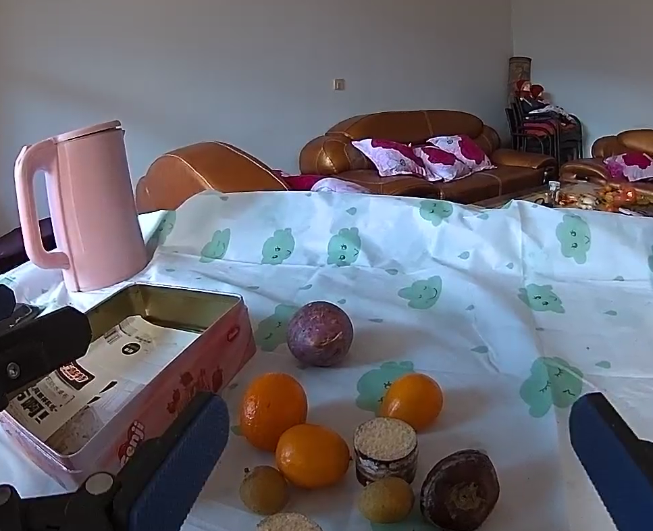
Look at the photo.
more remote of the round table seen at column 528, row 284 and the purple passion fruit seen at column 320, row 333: The round table
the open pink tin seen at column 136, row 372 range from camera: 32 centimeters
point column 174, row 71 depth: 227 centimeters
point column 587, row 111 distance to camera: 354 centimeters
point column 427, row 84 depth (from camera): 347 centimeters
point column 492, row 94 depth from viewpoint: 401 centimeters
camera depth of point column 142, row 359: 34 centimeters
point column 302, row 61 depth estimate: 276 centimeters
